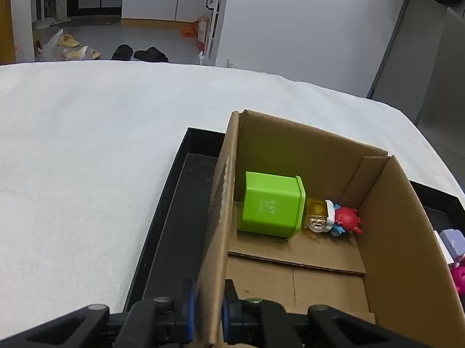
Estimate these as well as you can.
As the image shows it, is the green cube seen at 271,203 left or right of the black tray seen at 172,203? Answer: right
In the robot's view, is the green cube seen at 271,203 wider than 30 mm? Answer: yes
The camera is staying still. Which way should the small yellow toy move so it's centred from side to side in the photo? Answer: left
